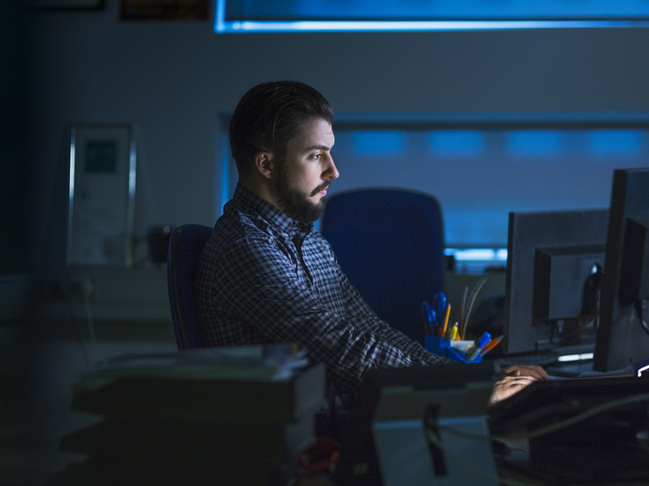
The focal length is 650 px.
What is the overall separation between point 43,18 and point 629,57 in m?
2.49

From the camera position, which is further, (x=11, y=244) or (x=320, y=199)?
(x=11, y=244)

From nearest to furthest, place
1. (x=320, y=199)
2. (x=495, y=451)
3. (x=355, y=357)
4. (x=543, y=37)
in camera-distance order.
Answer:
(x=495, y=451) → (x=355, y=357) → (x=320, y=199) → (x=543, y=37)

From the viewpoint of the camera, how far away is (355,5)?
2771 mm

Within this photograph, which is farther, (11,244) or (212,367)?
(11,244)

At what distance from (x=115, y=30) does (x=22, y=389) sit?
1554 millimetres

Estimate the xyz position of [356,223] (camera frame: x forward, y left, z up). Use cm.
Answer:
(200, -10, 6)

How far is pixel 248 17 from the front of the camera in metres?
2.76

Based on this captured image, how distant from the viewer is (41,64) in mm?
2828

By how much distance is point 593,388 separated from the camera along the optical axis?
870 millimetres

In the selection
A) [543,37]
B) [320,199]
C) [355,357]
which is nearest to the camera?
[355,357]

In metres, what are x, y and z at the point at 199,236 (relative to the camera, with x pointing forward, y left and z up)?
(1.37, 0.26, 0.01)

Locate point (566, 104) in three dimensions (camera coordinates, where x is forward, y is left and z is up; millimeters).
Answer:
(2724, -994, 573)

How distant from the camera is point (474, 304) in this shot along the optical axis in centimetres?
243

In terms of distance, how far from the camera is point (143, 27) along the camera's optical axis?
2775 mm

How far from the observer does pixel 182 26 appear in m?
2.76

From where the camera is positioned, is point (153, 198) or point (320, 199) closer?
point (320, 199)

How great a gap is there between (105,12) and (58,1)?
218mm

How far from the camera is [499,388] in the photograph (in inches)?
41.7

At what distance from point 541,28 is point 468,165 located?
627 mm

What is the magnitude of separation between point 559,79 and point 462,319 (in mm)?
1388

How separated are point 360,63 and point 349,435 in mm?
2244

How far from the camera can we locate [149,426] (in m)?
0.67
